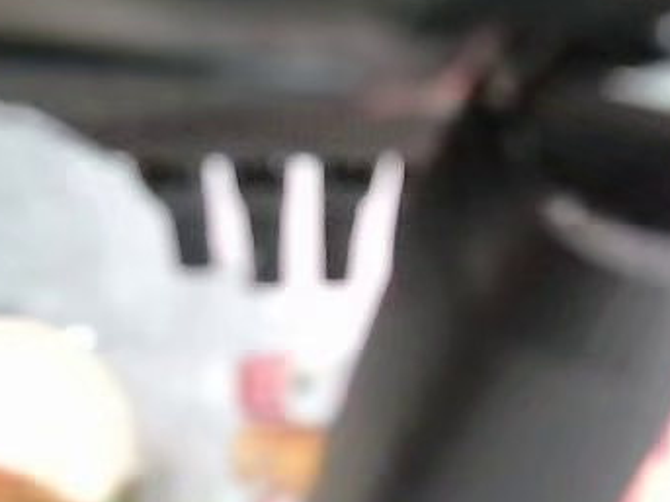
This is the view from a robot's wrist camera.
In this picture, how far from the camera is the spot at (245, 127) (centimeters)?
It's 6.9 cm away.

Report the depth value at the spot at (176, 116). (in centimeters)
The spot at (176, 116) sits about 6.6 cm away.

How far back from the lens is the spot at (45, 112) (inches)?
The spot at (45, 112) sits about 2.5 in away.

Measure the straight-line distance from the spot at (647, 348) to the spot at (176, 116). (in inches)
About 2.2 in apart.

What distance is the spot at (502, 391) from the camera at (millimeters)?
Maybe 64 mm.

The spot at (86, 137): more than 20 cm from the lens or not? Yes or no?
no

